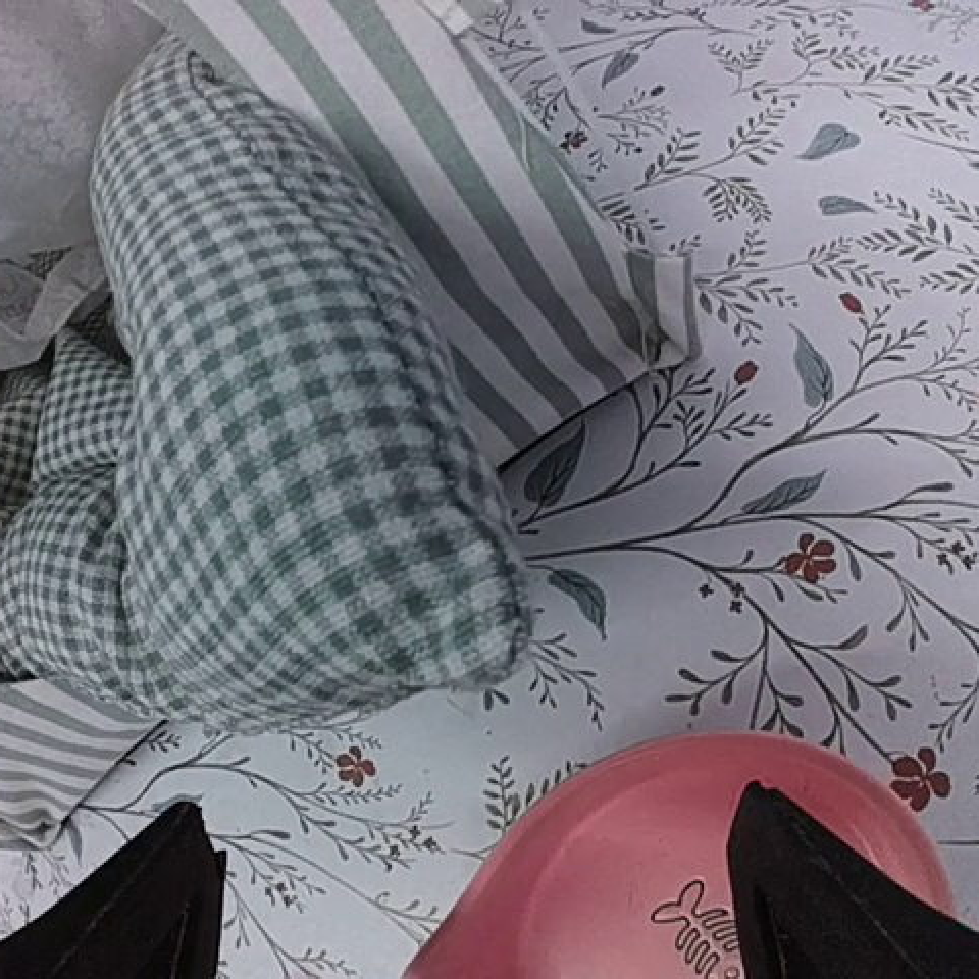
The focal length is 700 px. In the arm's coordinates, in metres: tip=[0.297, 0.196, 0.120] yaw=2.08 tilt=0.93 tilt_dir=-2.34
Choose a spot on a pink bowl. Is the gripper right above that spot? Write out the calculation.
Pink bowl: at (688, 878)
Going straight down, the gripper lands at: (598, 811)
Error right in the picture ≈ 0.022 m
Error up in the picture ≈ -0.022 m
Picture right, in the arm's axes = (cos(yaw), sin(yaw)) = (cos(2.08), sin(2.08)) = (-0.487, 0.873)
Picture up, in the arm's axes = (-sin(yaw), cos(yaw)) = (-0.873, -0.487)
Move = error right * picture right + error up * picture up = 0.022 * (-0.487, 0.873) + (-0.022) * (-0.873, -0.487) = (0.008, 0.030) m
Goal = tip + move = (0.297, 0.196) + (0.008, 0.030) = (0.305, 0.226) m
Distance to move = sqrt(0.008^2 + 0.030^2) = 0.031 m
Lined up (within 0.02 m)? 0.031 >= 0.02, so no
